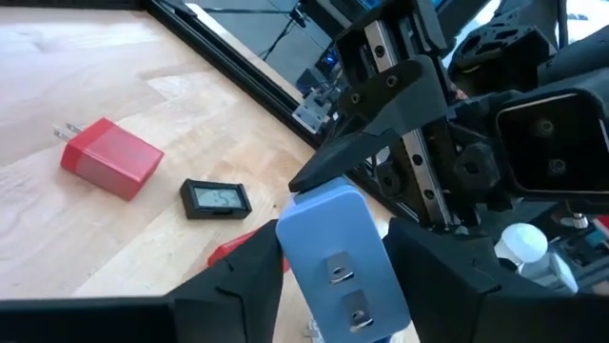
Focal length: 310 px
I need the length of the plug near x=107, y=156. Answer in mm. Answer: 89mm
